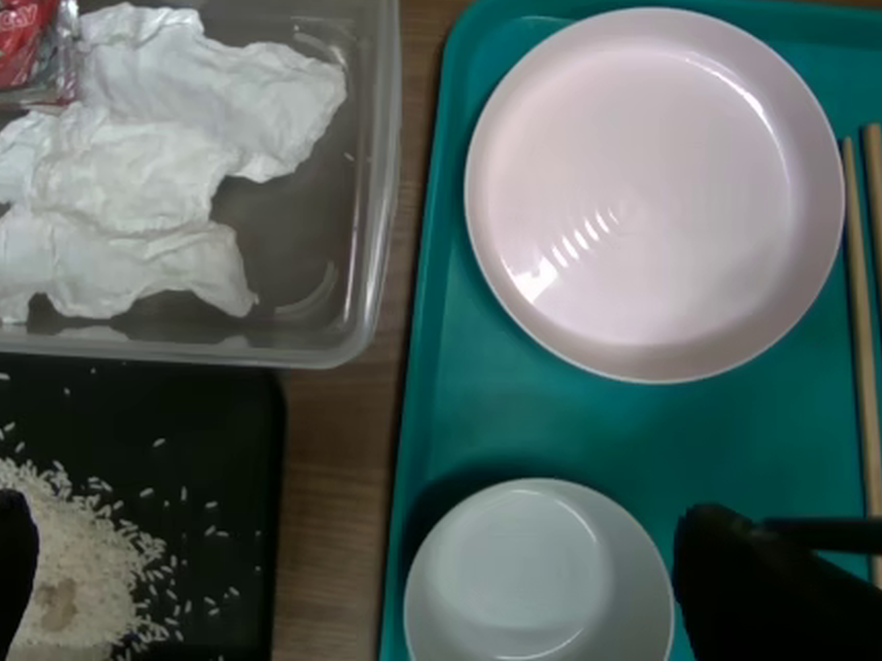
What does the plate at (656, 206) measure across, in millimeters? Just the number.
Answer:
187
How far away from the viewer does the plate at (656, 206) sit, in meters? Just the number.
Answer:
0.35
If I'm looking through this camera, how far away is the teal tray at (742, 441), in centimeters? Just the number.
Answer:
35
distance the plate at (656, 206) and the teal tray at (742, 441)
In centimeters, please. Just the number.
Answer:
13
